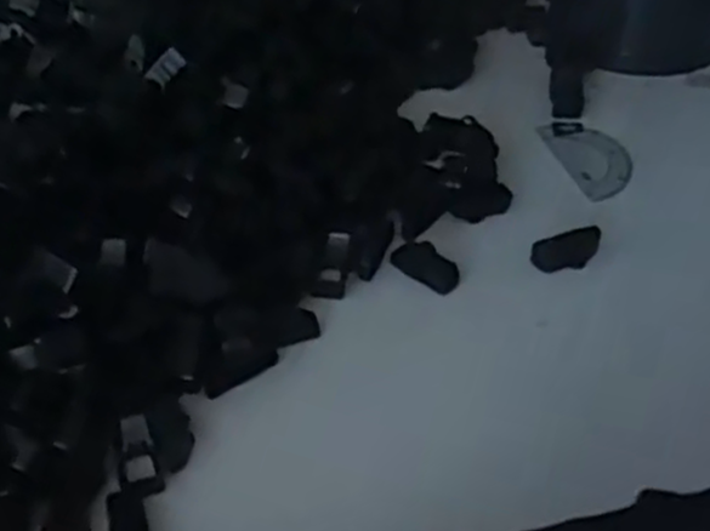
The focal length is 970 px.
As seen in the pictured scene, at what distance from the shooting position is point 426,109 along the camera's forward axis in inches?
28.67

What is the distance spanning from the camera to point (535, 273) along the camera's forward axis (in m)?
0.613

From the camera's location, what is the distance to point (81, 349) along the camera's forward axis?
53.1 centimetres

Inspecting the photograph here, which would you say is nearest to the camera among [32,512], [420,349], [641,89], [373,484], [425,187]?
[32,512]

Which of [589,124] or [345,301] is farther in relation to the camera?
[589,124]

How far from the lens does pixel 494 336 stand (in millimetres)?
589

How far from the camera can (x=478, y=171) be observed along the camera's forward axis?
67.3 cm

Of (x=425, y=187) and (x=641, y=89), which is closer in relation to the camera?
(x=425, y=187)

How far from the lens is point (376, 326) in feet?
1.939

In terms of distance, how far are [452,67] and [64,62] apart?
30.0 cm

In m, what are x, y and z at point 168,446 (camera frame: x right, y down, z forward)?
(-0.100, 0.097, 0.515)

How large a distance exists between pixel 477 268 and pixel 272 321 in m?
0.138

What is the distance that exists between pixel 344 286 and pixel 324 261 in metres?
0.021

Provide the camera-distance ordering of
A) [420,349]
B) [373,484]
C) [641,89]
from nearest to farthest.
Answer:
[373,484] < [420,349] < [641,89]

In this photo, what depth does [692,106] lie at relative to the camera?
2.453 ft

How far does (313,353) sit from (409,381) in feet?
0.194

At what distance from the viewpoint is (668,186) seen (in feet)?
2.231

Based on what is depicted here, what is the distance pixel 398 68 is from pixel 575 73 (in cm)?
13.8

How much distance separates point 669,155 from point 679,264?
10.8cm

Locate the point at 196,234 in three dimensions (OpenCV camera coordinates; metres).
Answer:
(-0.096, -0.019, 0.581)

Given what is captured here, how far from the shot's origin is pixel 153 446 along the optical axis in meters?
0.514

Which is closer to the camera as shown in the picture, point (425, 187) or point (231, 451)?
point (231, 451)

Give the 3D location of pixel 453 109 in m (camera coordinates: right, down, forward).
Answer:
(0.073, -0.117, 0.730)
